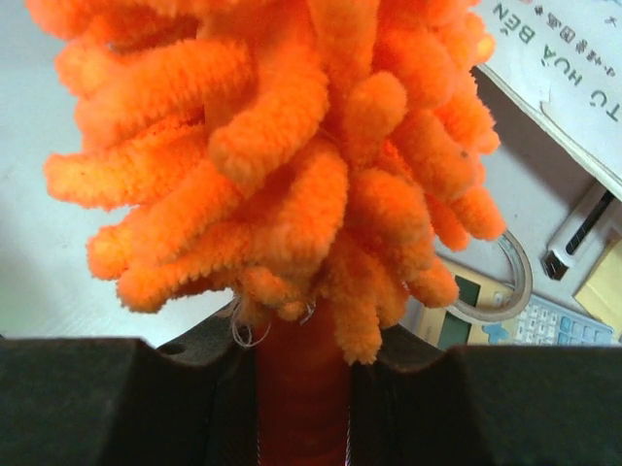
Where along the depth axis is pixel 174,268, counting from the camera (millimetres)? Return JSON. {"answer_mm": 67}
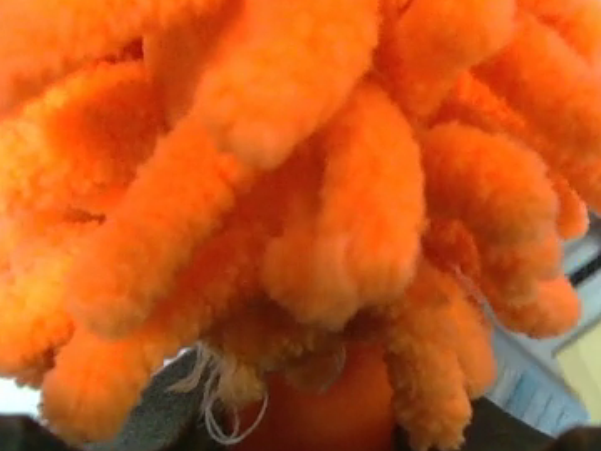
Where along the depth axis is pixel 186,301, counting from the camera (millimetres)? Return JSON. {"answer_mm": 70}
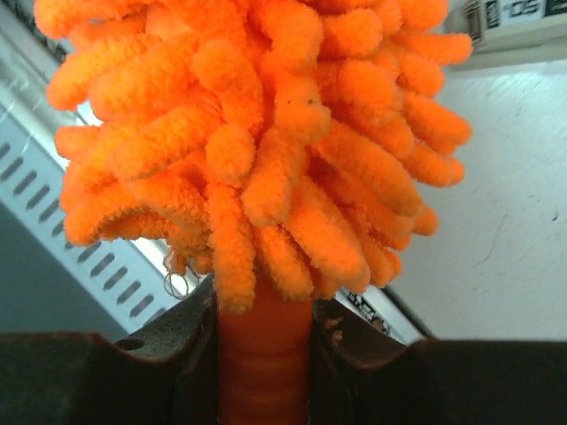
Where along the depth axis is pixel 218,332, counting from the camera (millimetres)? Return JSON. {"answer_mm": 94}
